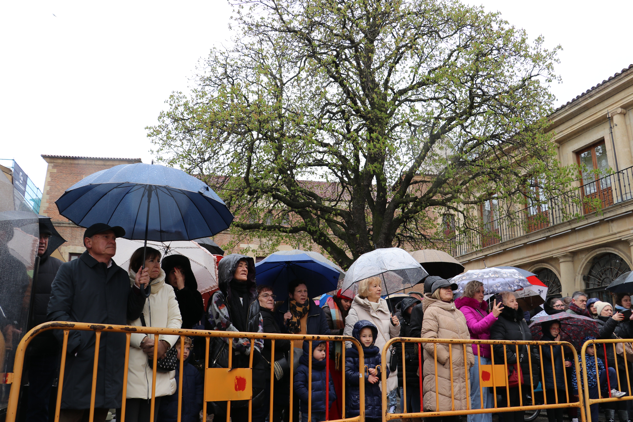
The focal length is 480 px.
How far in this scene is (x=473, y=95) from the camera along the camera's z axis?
13.3 meters

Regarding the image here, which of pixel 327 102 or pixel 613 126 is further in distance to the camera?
pixel 613 126

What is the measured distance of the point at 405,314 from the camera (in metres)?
7.04

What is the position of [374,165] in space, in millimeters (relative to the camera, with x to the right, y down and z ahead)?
(1521, -1183, 12477)

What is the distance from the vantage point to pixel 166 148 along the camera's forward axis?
14125 millimetres

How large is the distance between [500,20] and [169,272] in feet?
42.3

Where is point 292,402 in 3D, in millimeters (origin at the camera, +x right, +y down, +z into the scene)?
(-200, 1584, 3939)

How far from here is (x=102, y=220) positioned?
4.99 m

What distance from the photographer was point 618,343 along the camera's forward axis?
704cm

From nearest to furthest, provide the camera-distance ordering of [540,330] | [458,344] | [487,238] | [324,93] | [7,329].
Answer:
[7,329] → [458,344] → [540,330] → [324,93] → [487,238]

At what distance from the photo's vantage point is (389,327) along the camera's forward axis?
19.3ft

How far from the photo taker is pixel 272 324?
523 centimetres

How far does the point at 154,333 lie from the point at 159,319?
0.71 meters

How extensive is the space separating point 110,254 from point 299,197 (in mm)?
10413

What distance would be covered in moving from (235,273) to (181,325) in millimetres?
710

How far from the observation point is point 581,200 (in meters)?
17.0

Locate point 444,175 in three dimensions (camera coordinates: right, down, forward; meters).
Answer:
(3.45, -0.97, 12.84)

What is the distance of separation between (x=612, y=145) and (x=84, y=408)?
19584 millimetres

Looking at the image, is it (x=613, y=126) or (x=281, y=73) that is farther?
(x=613, y=126)

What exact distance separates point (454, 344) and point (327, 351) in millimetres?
1681

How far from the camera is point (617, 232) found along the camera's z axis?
1656 centimetres

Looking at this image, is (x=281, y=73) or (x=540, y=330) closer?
(x=540, y=330)

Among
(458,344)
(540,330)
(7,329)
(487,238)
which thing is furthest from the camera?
(487,238)
